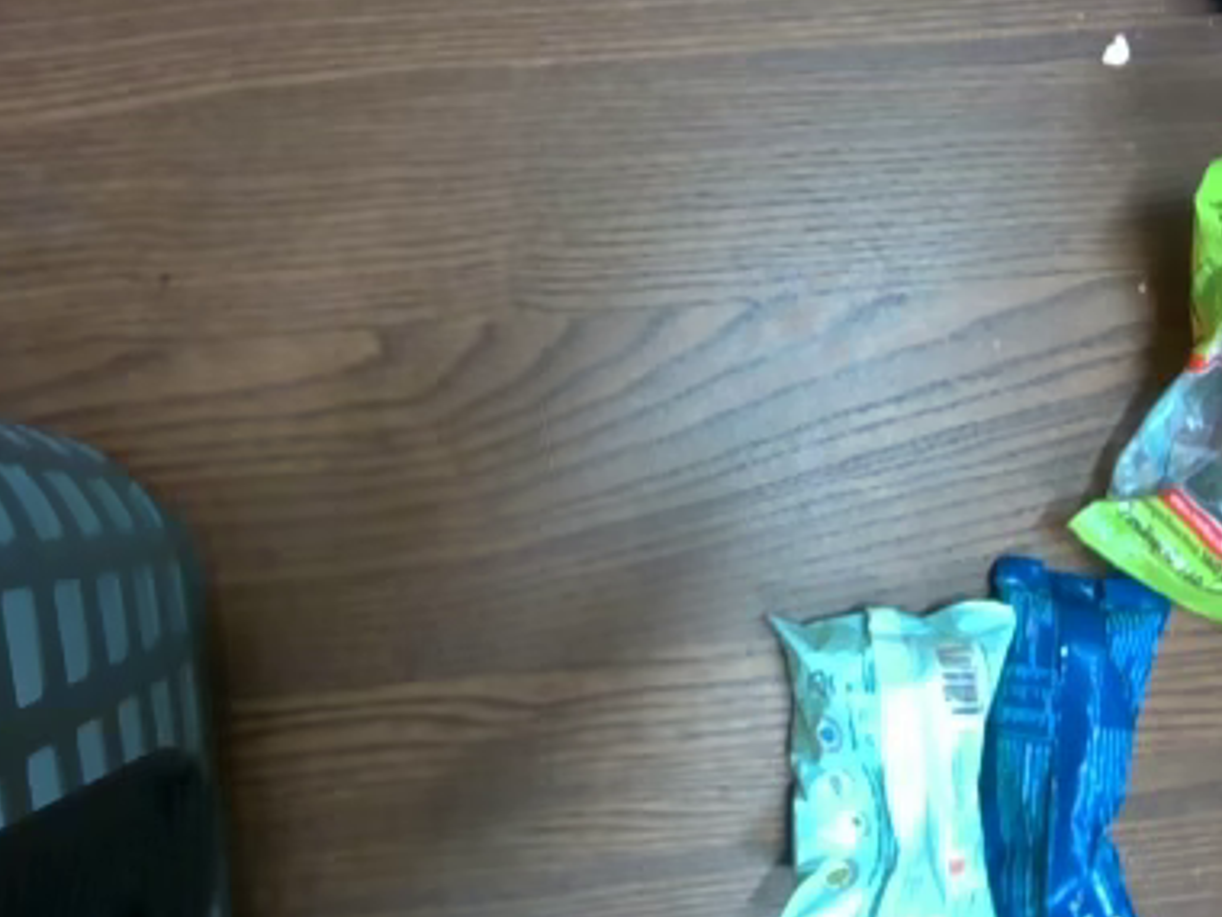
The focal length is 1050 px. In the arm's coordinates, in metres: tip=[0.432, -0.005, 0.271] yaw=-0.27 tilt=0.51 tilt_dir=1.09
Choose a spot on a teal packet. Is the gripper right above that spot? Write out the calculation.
Teal packet: at (892, 674)
Going straight down, the gripper lands at: (654, 564)
Error right in the picture: about 0.078 m
Error up in the picture: about -0.033 m
Picture right, in the arm's axes = (cos(yaw), sin(yaw)) = (cos(-0.27), sin(-0.27)) = (0.964, -0.267)
Picture up, in the arm's axes = (-sin(yaw), cos(yaw)) = (0.267, 0.964)
Move = error right * picture right + error up * picture up = 0.078 * (0.964, -0.267) + (-0.033) * (0.267, 0.964) = (0.066, -0.053) m
New position = tip + move = (0.432, -0.005) + (0.066, -0.053) = (0.498, -0.058) m
Distance to move = sqrt(0.066^2 + (-0.053)^2) = 0.085 m
Lined up (within 0.02 m)? 0.085 >= 0.02, so no
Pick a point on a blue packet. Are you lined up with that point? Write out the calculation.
Blue packet: at (1072, 690)
Going straight down, the gripper lands at: (654, 564)
Error right in the picture: about 0.141 m
Error up in the picture: about -0.040 m
Picture right, in the arm's axes = (cos(yaw), sin(yaw)) = (cos(-0.27), sin(-0.27)) = (0.964, -0.267)
Picture up, in the arm's axes = (-sin(yaw), cos(yaw)) = (0.267, 0.964)
Move = error right * picture right + error up * picture up = 0.141 * (0.964, -0.267) + (-0.040) * (0.267, 0.964) = (0.125, -0.076) m
New position = tip + move = (0.432, -0.005) + (0.125, -0.076) = (0.557, -0.081) m
Distance to move = sqrt(0.125^2 + (-0.076)^2) = 0.146 m
Lined up (within 0.02 m)? 0.146 >= 0.02, so no
